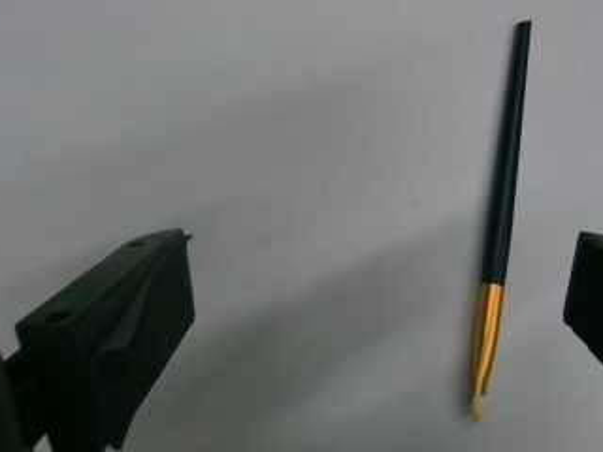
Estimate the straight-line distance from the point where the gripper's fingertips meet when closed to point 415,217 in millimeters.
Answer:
32

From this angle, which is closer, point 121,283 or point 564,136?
point 121,283

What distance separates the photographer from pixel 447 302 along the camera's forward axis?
13.1cm

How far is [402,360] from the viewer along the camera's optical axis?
12.5cm

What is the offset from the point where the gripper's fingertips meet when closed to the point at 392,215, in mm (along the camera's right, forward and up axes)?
(10, 23, 11)

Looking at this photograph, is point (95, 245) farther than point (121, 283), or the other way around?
point (95, 245)

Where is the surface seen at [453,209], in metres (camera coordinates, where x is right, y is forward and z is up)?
(0.053, 0.137, 0.006)

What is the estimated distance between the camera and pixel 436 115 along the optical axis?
14.4cm

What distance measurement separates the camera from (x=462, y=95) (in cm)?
14.7

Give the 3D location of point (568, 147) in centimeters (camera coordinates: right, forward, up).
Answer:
(10.2, 14.6, 3.0)

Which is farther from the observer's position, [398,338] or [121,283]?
[398,338]

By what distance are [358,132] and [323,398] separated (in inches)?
3.41

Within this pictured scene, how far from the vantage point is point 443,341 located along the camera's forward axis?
12.8cm

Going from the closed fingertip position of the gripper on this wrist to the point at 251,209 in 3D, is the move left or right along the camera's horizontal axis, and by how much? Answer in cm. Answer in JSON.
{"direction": "left", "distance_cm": 3.6}

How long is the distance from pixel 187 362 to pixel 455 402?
8.2cm

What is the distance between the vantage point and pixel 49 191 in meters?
0.13

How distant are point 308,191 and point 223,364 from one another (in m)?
0.06

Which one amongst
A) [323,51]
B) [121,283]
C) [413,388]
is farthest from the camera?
[323,51]

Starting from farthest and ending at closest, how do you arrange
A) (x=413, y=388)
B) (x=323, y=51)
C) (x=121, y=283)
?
(x=323, y=51) → (x=413, y=388) → (x=121, y=283)

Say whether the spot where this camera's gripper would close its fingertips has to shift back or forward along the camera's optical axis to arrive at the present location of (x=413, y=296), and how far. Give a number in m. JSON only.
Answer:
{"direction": "forward", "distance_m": 0.018}

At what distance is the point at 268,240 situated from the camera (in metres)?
0.13

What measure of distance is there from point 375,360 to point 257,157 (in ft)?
0.25

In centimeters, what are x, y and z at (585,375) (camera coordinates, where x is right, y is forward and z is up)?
(9.6, 12.9, -5.1)

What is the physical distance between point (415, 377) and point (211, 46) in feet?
0.42

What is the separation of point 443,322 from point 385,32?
106 mm

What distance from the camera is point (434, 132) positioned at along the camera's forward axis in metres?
0.14

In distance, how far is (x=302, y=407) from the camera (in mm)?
120
